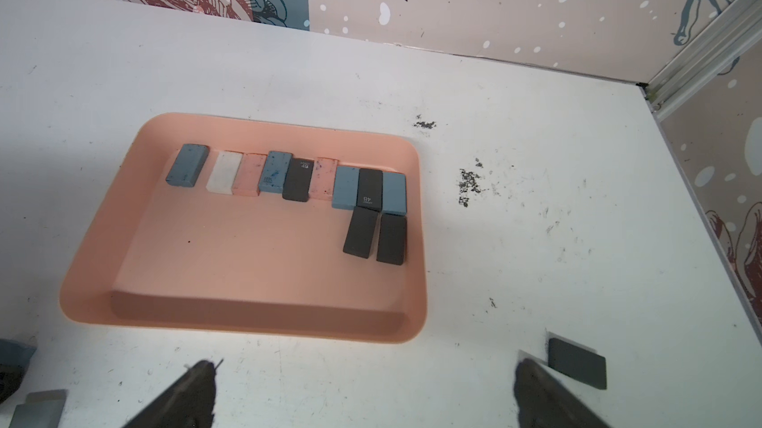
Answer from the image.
- Tell me: which way should the gripper move sideways to line up with the blue-stained grey eraser seen at (191, 159), left or right?
- left
- To widen the gripper's gap from the salmon-pink storage box seen at (188, 258), is a move to the left or to the right needed?
- right
- In the picture, does the dark eraser seen at (572, 360) sit to the left or to the right of the jaws of the gripper?
- right
- Is the dark eraser seen at (572, 360) located up or down from the salmon-pink storage box seen at (188, 258), as seen in the picture?
- down
- If the blue-stained grey eraser seen at (191, 159) were slid to the black eraser seen at (393, 224), which way would it move in the image, down or up?
- down
- Which way — right or left — should the gripper move to line up with the black eraser seen at (393, 224)?
- right
